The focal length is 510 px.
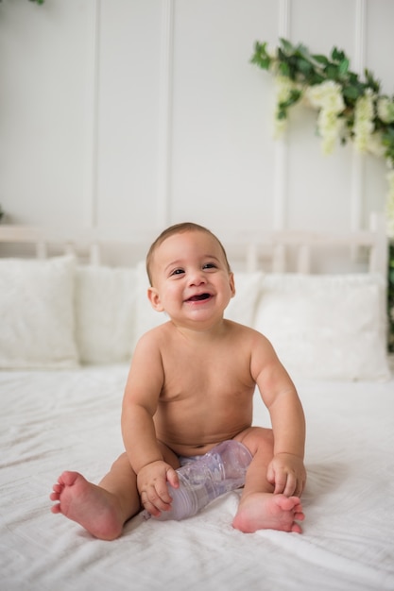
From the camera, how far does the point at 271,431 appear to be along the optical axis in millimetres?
907

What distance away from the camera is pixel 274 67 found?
238 centimetres

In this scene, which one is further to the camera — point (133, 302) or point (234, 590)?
point (133, 302)

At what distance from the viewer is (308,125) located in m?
2.43

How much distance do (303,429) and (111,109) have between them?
195 centimetres

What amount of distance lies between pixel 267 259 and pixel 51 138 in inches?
45.1

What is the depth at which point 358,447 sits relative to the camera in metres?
1.09

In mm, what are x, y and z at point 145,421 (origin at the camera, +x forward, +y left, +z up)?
(841, 84, -208)

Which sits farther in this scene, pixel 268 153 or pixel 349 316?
pixel 268 153

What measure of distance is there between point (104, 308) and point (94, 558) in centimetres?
145

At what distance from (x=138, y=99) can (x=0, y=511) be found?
2028 millimetres

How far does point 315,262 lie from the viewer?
97.7 inches

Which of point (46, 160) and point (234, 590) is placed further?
point (46, 160)

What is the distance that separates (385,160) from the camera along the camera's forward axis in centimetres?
248

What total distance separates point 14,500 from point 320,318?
4.34ft

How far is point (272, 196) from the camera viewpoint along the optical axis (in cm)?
245

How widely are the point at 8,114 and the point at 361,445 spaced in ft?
6.73

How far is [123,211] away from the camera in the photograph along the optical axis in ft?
7.82

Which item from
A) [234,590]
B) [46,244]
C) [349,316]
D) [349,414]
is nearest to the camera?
[234,590]

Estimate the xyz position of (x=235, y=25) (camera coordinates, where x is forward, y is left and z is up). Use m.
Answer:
(2.40, -0.18, 1.27)

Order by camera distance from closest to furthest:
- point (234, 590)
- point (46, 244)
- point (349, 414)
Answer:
1. point (234, 590)
2. point (349, 414)
3. point (46, 244)

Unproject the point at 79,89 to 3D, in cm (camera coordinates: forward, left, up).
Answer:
(234, 54, 95)

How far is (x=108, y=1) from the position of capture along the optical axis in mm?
2342
